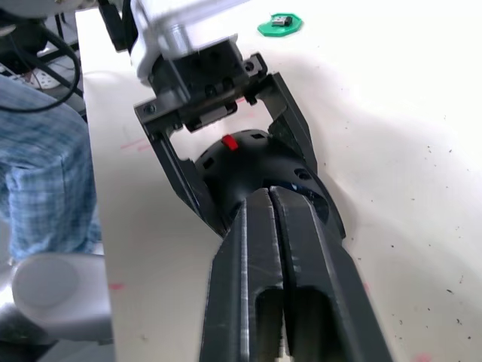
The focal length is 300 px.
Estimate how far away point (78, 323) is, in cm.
31.2
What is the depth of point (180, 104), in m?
0.156
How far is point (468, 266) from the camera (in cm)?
14.5
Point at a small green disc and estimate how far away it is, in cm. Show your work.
Location: (283, 24)
Endpoints: (260, 24), (301, 24)
Apparent span = 301 − 260 = 41 px
Physical span ≈ 4.6 cm
Depth = focal length × physical span ÷ apparent span = 300 × 4.6 ÷ 41 = 33.7 cm
